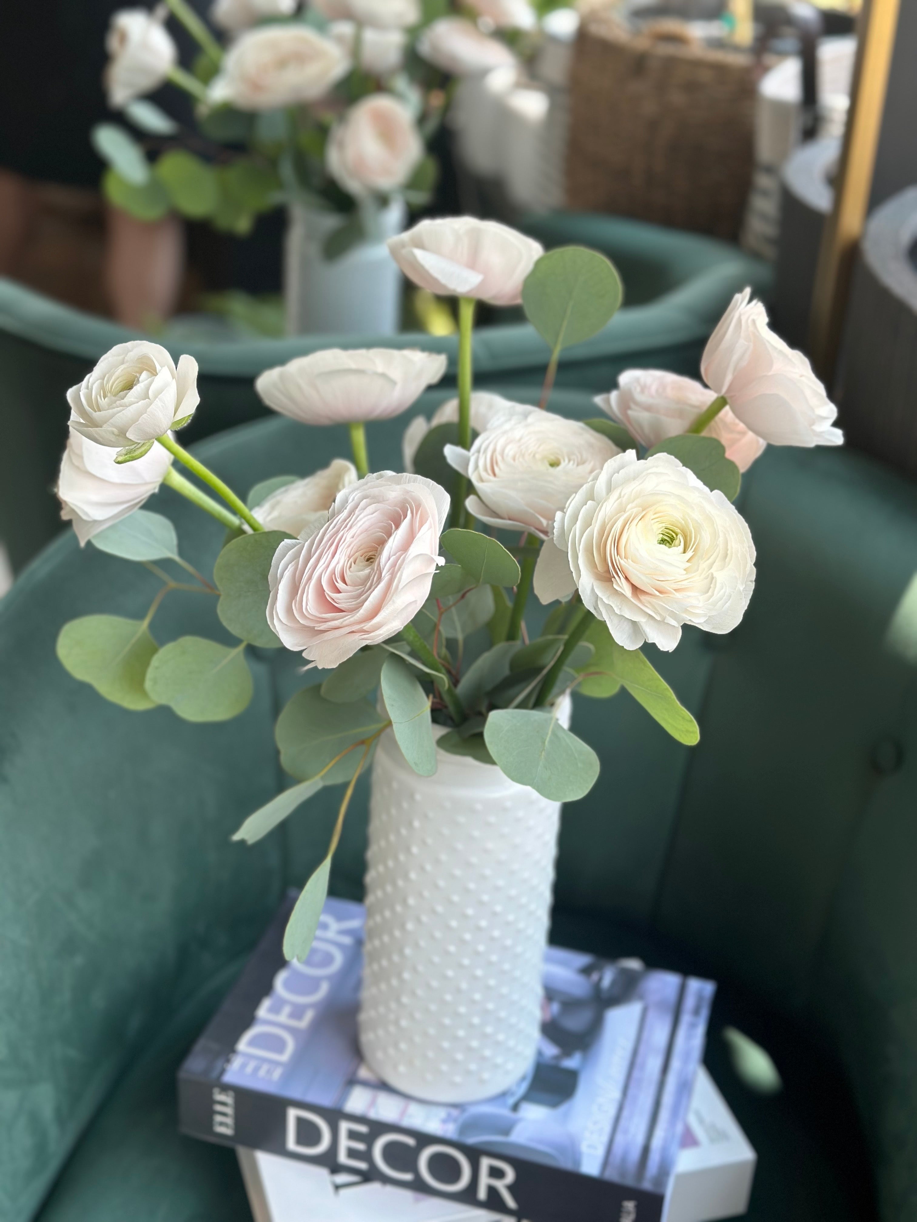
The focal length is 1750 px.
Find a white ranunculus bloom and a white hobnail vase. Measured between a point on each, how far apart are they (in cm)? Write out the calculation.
White ranunculus bloom: pixel (649, 552), depth ≈ 73.7 cm
White hobnail vase: pixel (454, 925), depth ≈ 94.1 cm
Gap across the image ≈ 21.0 cm
Depth gap = 94.1 - 73.7 = 20.4 cm
Straight-line distance = √(gap across the image² + depth gap²) = √(21.0² + 20.4²) = 29.3 cm
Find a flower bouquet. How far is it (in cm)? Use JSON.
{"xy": [443, 609], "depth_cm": 86.2}
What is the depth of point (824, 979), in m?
1.161
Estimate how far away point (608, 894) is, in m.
1.309
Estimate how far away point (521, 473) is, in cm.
79.3
